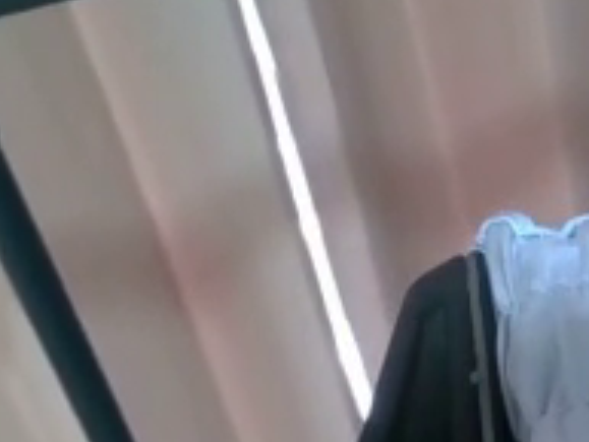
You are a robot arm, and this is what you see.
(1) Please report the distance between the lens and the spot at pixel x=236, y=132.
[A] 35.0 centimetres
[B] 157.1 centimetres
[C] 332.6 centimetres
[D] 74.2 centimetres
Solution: [D]
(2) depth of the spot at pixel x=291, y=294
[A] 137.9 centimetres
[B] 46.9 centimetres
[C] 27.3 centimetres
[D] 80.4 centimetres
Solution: [D]
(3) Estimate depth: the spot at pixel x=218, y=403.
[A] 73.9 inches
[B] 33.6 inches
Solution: [B]
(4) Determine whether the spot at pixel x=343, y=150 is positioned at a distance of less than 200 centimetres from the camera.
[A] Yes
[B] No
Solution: [A]
